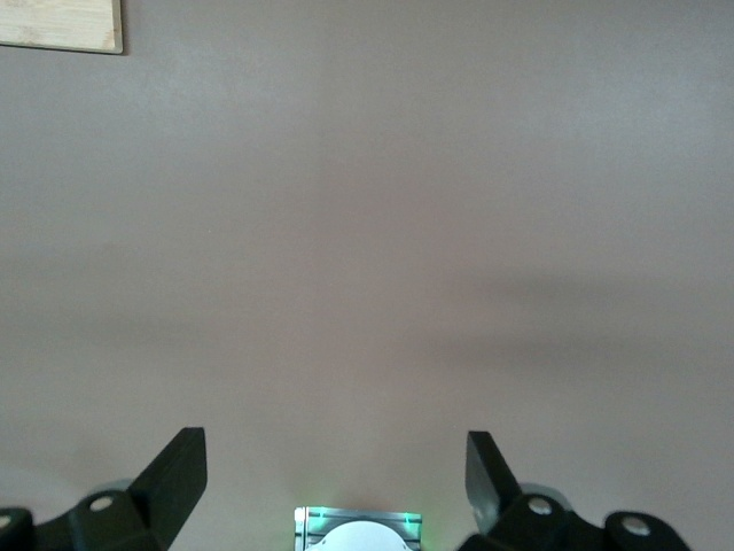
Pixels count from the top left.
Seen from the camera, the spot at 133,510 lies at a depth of 10.8 centimetres.
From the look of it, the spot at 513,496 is 11.2 centimetres from the camera.
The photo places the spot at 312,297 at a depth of 58.8 centimetres.
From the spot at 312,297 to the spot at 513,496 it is 49.0 centimetres.
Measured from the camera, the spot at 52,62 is 51.7 centimetres away.
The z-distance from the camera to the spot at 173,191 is 55.4 centimetres.
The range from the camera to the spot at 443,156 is 53.8 centimetres.
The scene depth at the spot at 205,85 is 52.1 centimetres.
